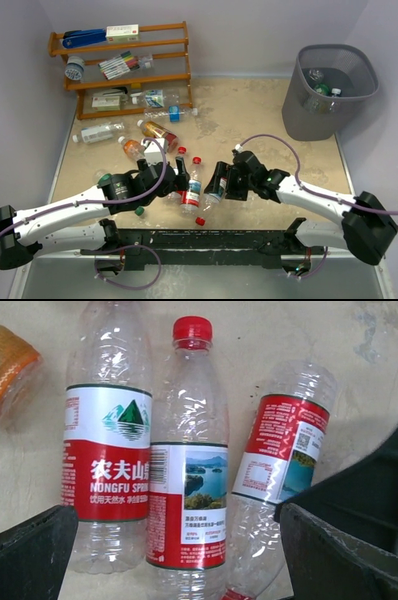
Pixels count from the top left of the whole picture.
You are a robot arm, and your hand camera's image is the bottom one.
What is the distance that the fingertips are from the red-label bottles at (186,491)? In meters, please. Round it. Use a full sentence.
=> From the end effector fingertips to the red-label bottles at (186,491) it is 0.10 meters.
